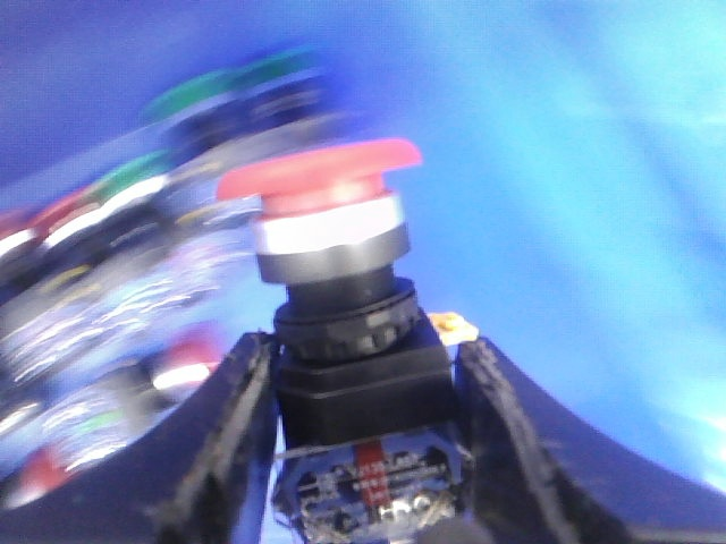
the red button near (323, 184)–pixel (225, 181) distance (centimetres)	1.8
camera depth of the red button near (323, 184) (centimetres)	9.5
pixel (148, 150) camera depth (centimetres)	32.2
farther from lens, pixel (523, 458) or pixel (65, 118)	pixel (65, 118)
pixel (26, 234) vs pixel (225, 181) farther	pixel (26, 234)
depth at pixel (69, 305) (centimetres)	28.9
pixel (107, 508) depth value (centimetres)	5.8
